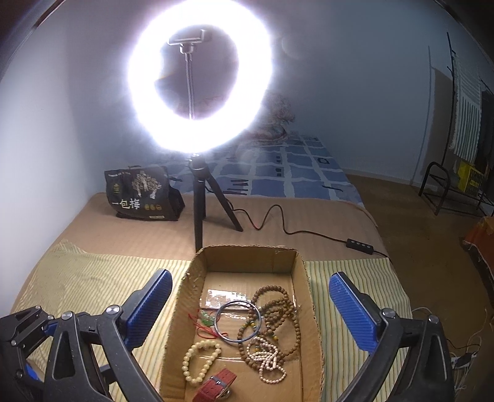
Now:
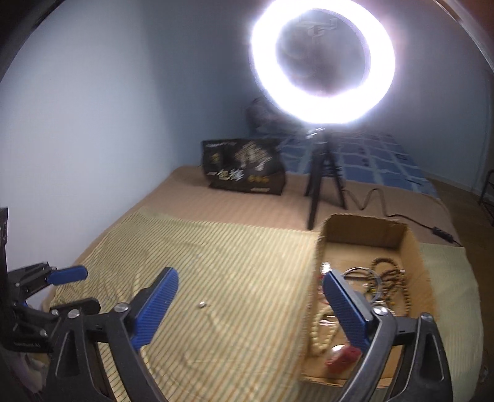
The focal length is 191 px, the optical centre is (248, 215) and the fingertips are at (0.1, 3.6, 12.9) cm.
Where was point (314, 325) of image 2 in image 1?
[184, 360]
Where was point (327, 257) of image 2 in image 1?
[208, 288]
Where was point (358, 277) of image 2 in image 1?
[238, 309]
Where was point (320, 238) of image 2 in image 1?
[185, 276]
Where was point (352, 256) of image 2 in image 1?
[237, 285]
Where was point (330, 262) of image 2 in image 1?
[211, 293]
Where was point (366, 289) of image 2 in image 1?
[246, 323]
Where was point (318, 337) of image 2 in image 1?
[189, 371]
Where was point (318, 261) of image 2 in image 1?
[191, 296]
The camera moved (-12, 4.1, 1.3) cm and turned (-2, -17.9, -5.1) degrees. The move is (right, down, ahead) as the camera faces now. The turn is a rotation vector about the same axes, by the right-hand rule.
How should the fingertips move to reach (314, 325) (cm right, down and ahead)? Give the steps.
Match in image 1: (184, 360)
Lens distortion: too large to triangulate
Depth by eye: about 20.3 cm
Right of the camera: about 8.4 cm
Down from the camera: about 14.1 cm
From the fingertips = (right, down, depth) - fingertips = (8.4, 14.1, 20.3) - (0.1, 3.6, 12.9) = (8.3, 10.5, 7.4) cm
Is that point where the fingertips would close? no
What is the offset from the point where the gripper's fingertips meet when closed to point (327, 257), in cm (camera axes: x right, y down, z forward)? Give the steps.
Match in image 1: (208, 288)
Lens distortion: too large to triangulate
Depth by eye: about 30.3 cm
Right of the camera: about 13.7 cm
Down from the camera: about 7.3 cm
From the fingertips = (right, down, depth) - fingertips = (13.7, 7.3, 30.3) - (0.1, 3.6, 12.9) = (13.6, 3.7, 17.4) cm
Is that point where the fingertips would close? no
